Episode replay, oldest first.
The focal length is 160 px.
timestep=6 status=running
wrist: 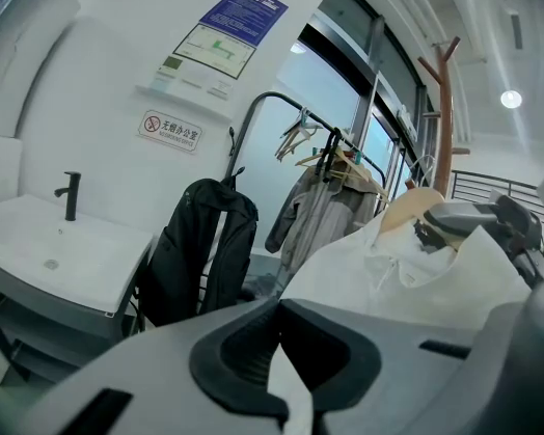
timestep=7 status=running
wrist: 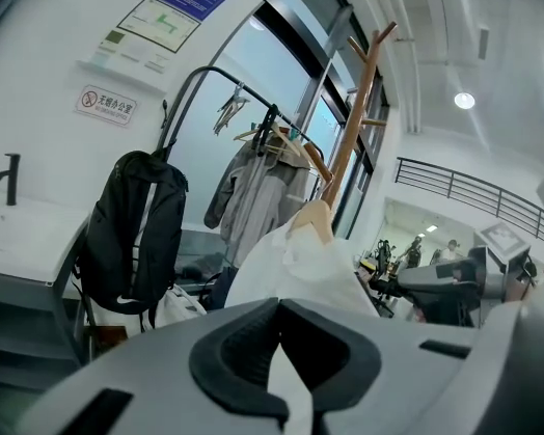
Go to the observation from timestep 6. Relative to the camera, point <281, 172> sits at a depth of 105.8 cm.
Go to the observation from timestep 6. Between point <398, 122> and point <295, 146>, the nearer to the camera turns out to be point <295, 146>.
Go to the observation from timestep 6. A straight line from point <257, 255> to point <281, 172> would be 63.9 cm long.
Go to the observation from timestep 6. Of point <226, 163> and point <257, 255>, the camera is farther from point <257, 255>.
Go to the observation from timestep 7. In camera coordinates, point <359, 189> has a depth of 308.3 cm.
